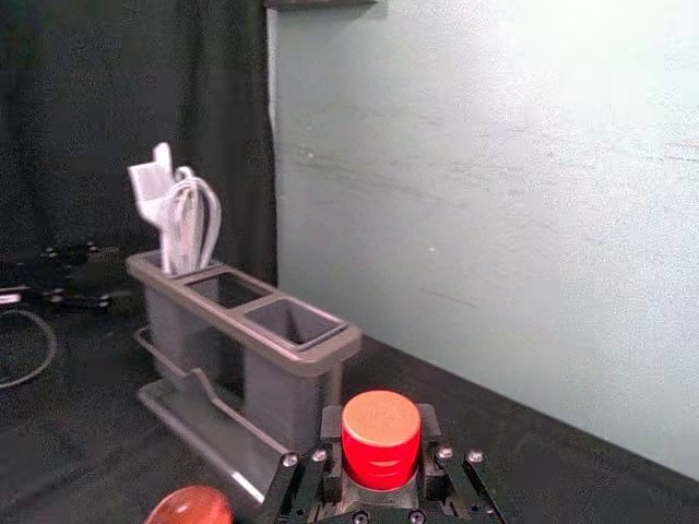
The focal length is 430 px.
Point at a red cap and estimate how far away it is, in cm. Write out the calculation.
Pixel: (381, 438)
Endpoints: (381, 390), (381, 490)
Apparent span = 490 - 390 = 100 px
Physical span ≈ 3.0 cm
Depth = focal length · physical span / apparent span = 430 · 3.0 / 100 = 12.9 cm
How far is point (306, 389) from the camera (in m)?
0.29
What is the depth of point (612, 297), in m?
0.69
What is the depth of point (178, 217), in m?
0.38
